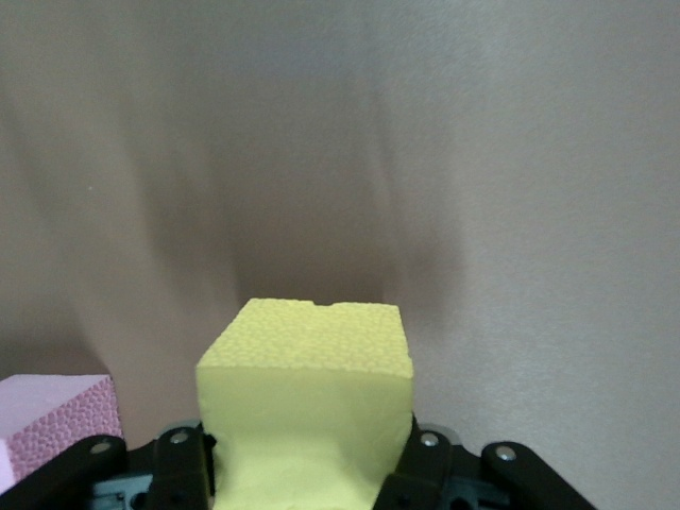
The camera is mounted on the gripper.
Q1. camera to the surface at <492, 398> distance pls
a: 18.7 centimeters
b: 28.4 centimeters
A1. a

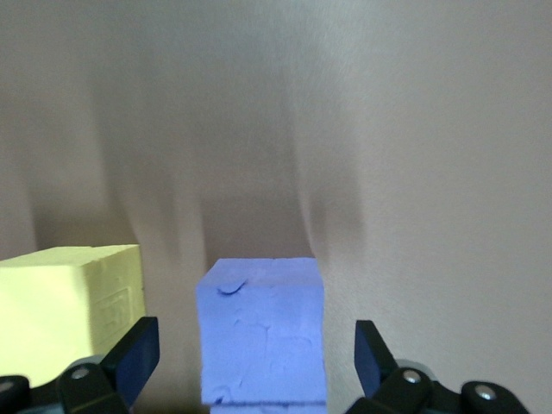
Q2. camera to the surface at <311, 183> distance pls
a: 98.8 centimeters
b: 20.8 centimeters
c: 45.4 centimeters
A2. b

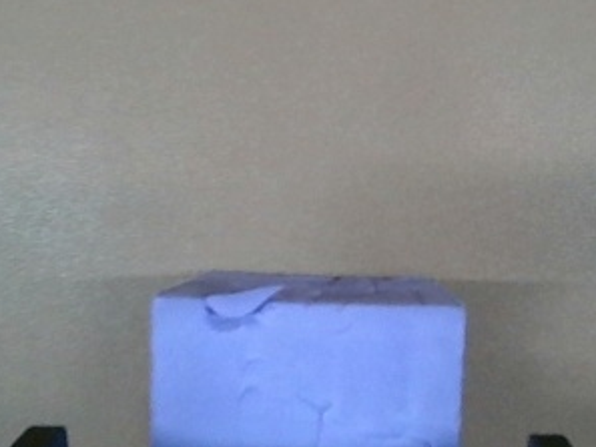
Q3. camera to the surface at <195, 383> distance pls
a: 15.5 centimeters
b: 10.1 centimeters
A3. a

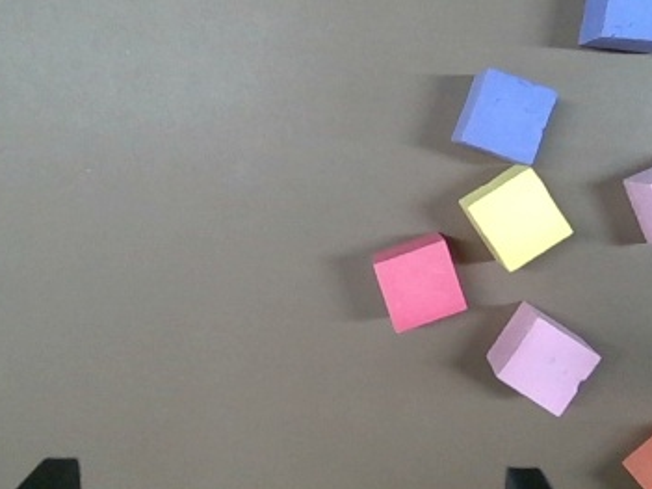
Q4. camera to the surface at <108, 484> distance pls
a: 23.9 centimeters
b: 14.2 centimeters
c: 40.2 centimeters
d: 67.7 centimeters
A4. d

